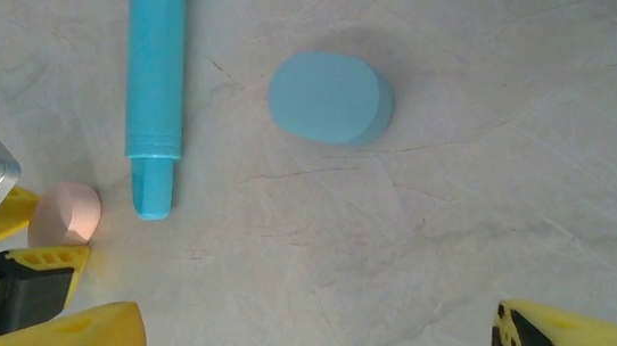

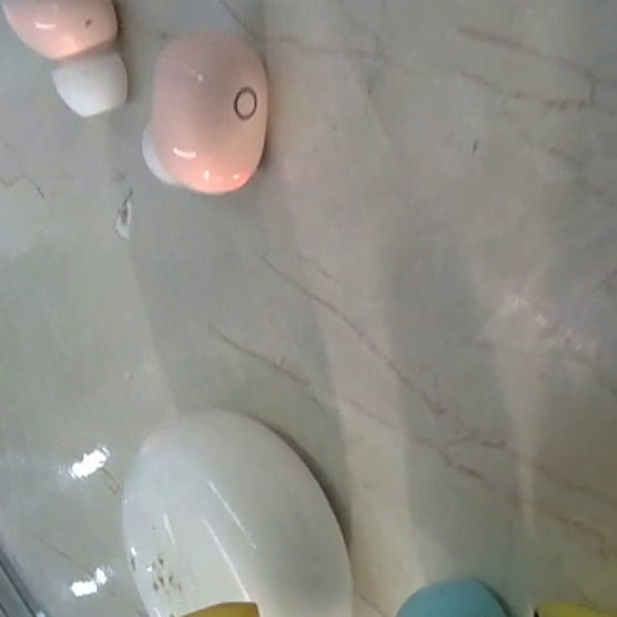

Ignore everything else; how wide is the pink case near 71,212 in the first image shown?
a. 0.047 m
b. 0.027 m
a

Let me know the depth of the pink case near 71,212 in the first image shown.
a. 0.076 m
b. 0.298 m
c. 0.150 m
b

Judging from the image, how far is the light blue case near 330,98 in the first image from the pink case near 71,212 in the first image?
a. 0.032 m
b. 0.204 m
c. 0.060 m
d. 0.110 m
b

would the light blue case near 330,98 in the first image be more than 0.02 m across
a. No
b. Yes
b

